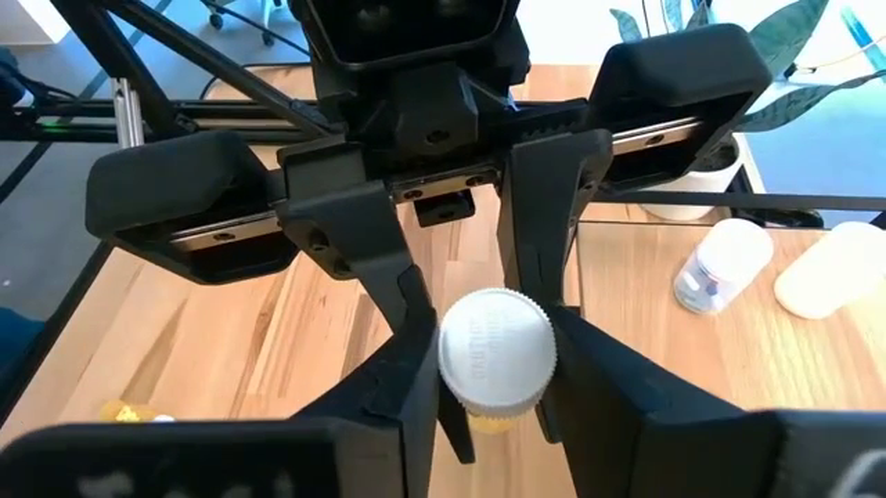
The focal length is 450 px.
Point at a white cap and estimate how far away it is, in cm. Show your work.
Pixel: (496, 349)
Opposite edges: (463, 296), (532, 408)
Apparent span = √((532 − 463)² + (408 − 296)²) = 132 px
Actual span ≈ 2.7 cm
Depth = focal length × actual span / apparent span = 450 × 2.7 / 132 = 9.2 cm
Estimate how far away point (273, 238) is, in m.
0.155
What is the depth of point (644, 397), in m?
0.064
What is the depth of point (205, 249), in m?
0.149
